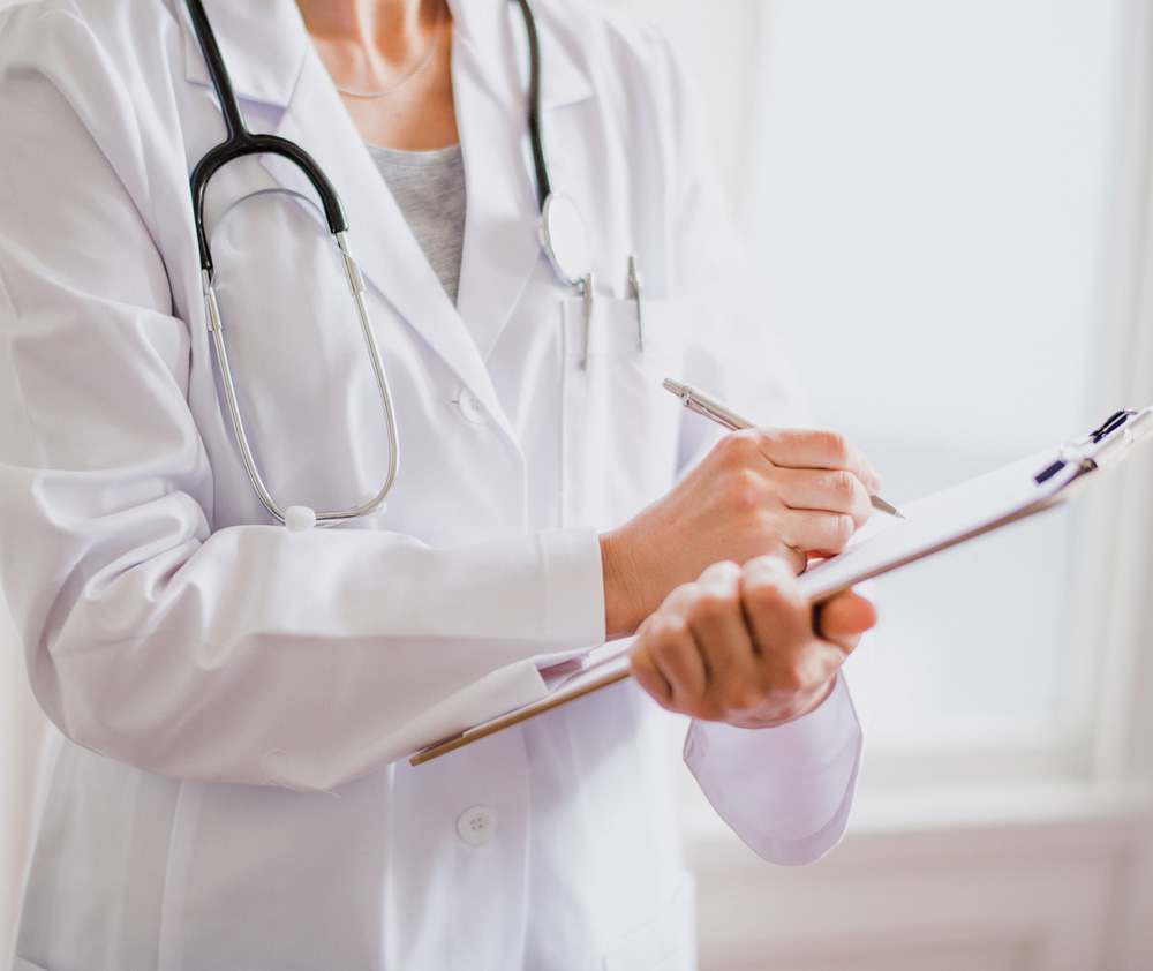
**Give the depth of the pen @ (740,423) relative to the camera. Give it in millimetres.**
about 699 mm

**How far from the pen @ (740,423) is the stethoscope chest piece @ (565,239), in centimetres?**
about 15.1 cm

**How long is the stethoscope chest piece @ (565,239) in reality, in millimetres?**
about 53 mm

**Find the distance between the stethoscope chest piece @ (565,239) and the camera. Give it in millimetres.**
about 757 mm

